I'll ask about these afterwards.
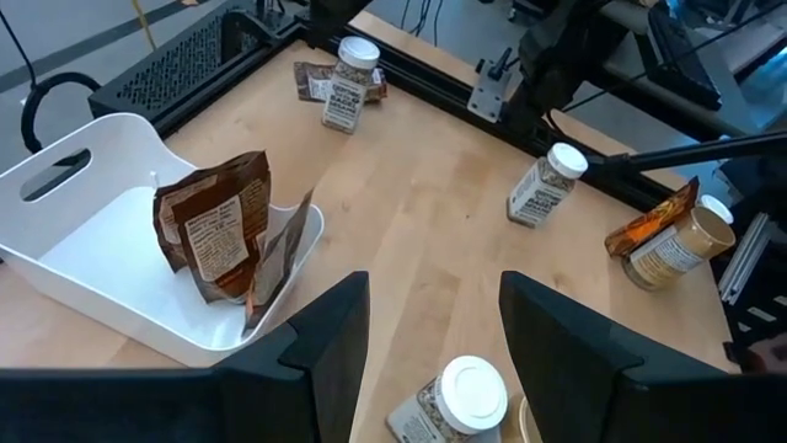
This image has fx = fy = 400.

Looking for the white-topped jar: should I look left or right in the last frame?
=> right
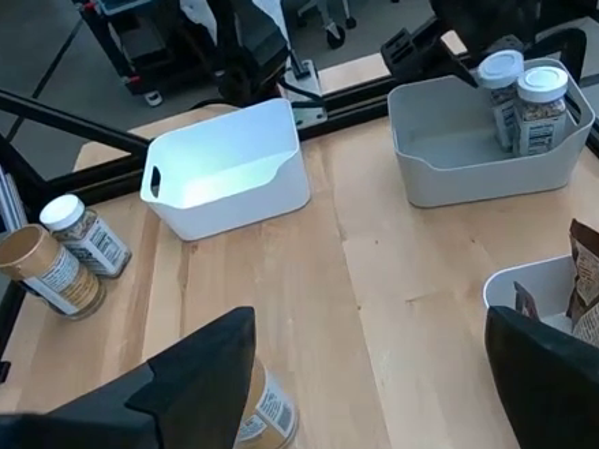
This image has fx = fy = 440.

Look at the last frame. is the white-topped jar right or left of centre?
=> right
